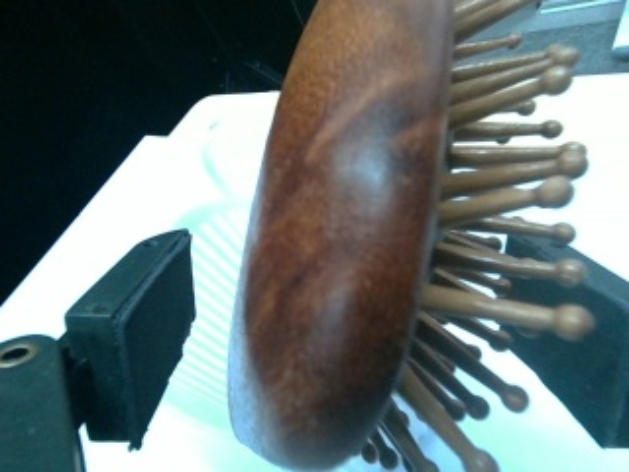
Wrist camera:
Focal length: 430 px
Q1. Calculate the distance from the surface at (586,89) to the surface at (54,58).
A1. 111.8 centimeters

Q2. How much distance separates the camera from the surface at (14,272)?
A2. 104.7 centimeters

Q3. Is the surface at (77,164) nearer than 65 centimeters to the camera or not?
A3. nope

Q4. Would you say the surface at (211,61) sits under 60 centimeters away from the camera?
A4. nope

